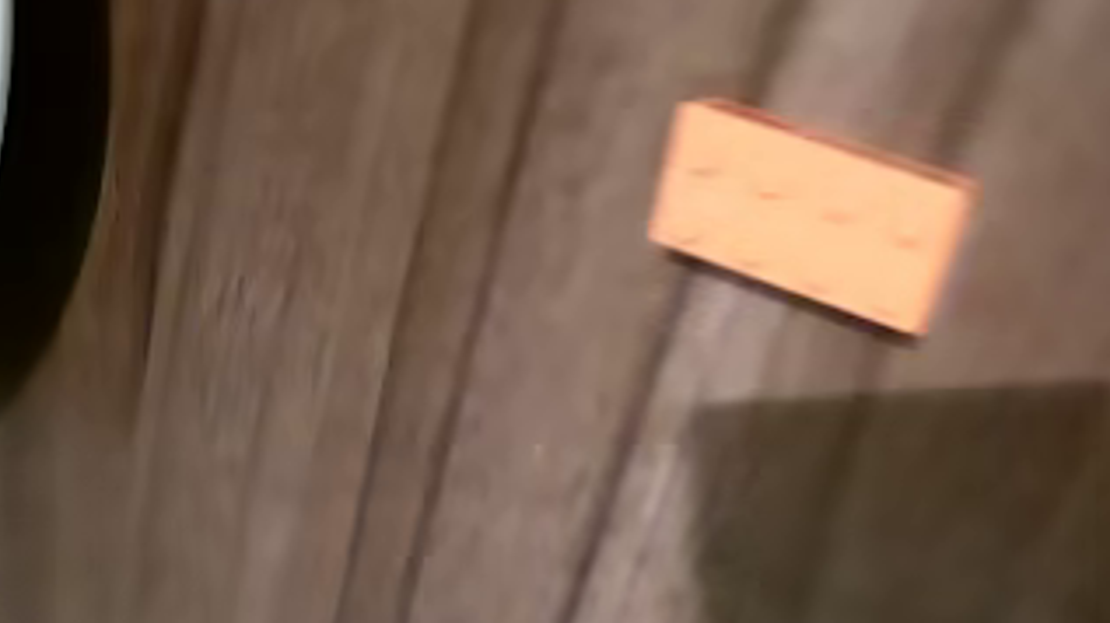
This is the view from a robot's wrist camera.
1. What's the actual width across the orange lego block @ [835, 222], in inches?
0.7 in.
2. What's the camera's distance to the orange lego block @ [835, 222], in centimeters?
13.7 cm.
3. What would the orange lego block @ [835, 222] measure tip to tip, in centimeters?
3.5 cm.
